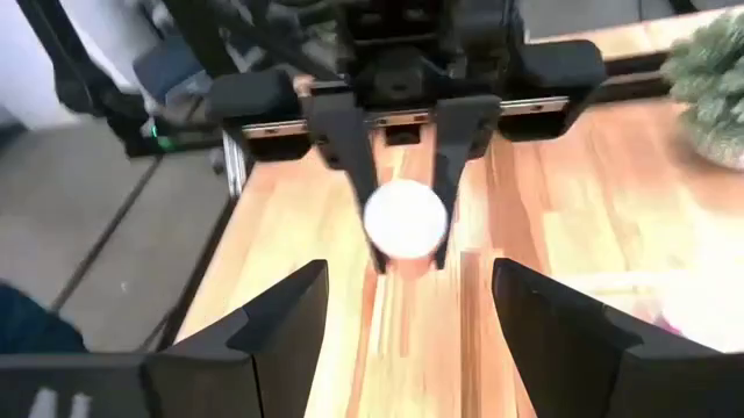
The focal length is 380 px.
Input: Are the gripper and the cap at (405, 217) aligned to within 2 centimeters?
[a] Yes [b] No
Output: a
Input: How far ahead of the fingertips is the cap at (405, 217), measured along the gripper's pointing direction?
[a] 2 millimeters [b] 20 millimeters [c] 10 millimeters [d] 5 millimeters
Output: b
